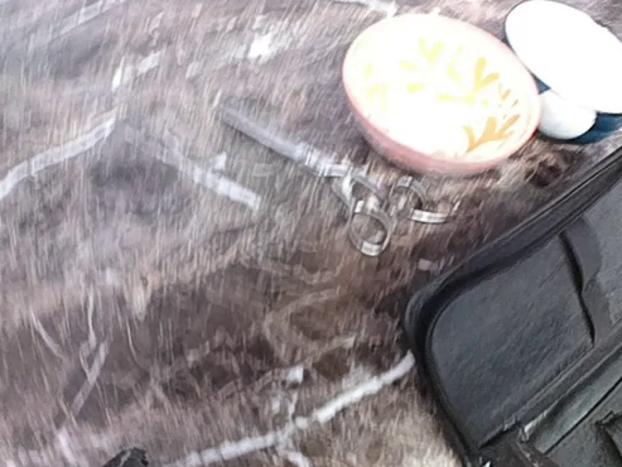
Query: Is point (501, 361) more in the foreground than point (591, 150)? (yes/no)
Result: Yes.
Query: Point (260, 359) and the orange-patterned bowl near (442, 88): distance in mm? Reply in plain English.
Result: Around 209 mm, point to point.
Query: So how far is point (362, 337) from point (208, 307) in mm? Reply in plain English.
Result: Straight line: 84 mm.
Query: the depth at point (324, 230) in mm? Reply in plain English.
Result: 249 mm from the camera.
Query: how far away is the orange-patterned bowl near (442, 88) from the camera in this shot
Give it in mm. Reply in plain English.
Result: About 276 mm.
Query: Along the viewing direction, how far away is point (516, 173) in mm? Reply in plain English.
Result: 268 mm from the camera.
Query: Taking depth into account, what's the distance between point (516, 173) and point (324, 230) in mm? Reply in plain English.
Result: The distance is about 138 mm.
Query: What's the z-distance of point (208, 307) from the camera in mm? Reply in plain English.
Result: It's roughly 229 mm from the lens.
